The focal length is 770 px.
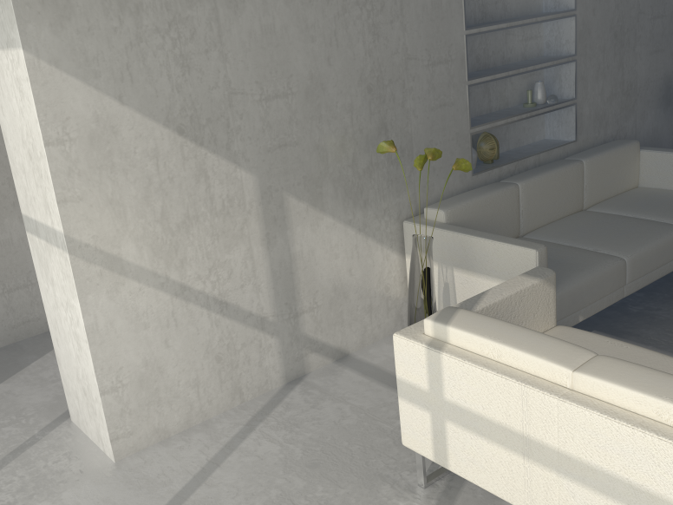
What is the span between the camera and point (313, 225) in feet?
11.6

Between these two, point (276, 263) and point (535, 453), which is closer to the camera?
point (535, 453)

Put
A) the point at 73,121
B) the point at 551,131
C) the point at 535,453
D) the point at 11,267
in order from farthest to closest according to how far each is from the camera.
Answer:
the point at 551,131
the point at 11,267
the point at 73,121
the point at 535,453

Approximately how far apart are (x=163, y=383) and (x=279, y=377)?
602mm

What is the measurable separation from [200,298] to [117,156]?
701mm

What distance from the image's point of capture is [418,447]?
2.68m

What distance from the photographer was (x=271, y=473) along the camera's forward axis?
292 cm

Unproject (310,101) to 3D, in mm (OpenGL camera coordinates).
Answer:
(-113, 666, -3382)

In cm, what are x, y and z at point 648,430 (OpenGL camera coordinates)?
(77, -44, -194)

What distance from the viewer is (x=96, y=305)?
292 centimetres

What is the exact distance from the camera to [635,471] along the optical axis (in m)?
1.99

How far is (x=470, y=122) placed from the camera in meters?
4.06

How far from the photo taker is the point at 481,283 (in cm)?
354

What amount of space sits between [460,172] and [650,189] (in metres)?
1.34

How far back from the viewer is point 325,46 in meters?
3.38

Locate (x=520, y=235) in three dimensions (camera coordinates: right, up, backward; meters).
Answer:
(0.98, 0.09, -4.15)

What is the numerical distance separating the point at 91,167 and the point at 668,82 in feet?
13.2

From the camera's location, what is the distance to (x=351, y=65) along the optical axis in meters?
3.49

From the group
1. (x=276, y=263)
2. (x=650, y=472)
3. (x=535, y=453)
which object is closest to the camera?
(x=650, y=472)

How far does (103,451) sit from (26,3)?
179 cm

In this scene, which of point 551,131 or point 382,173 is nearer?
point 382,173

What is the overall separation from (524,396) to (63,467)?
6.31ft

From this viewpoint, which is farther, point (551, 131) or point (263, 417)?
point (551, 131)
